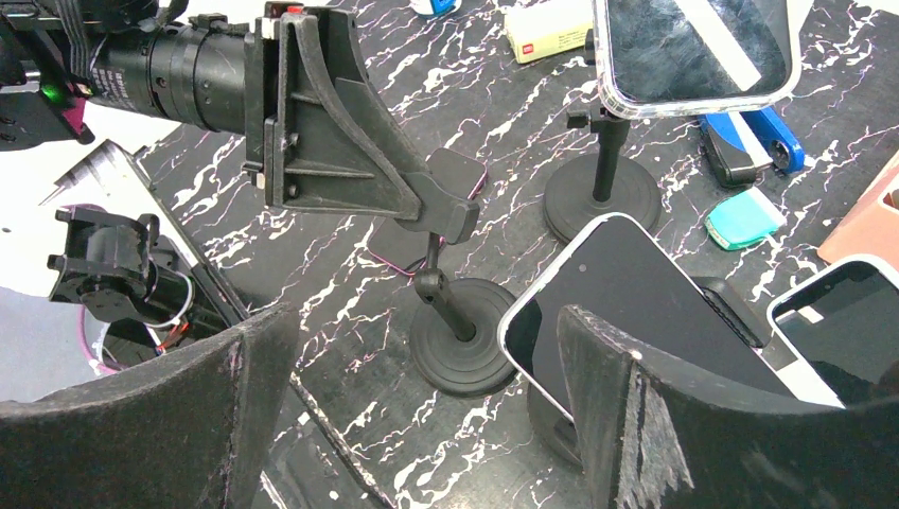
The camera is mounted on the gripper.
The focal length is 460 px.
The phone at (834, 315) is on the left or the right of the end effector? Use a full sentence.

In this image, the phone at (834, 315) sits on the gripper's right.

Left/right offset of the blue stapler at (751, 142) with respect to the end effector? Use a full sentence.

Relative to the jaws, the side-to-side position of the blue stapler at (751, 142) is 29.2 centimeters right.

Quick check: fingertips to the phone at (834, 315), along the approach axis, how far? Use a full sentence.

The gripper's remaining advance to be level with the phone at (834, 315) is 7.4 centimeters.

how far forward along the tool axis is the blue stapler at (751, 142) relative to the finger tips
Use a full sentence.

The forward distance from the fingertips along the gripper's pointing direction to the blue stapler at (751, 142) is 27.0 centimeters.

